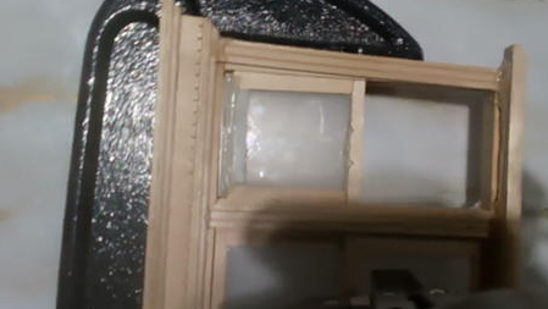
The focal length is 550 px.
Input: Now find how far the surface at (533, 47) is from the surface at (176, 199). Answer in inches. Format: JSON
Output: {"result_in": 7.4}
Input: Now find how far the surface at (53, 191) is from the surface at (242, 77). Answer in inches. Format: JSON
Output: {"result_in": 3.6}
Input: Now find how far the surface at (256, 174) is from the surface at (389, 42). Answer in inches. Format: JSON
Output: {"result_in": 3.2}
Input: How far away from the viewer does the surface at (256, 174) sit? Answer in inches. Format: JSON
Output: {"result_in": 8.8}
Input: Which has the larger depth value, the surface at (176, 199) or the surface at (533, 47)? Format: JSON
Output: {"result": "surface at (533, 47)"}
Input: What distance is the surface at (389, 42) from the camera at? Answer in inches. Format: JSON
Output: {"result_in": 9.3}
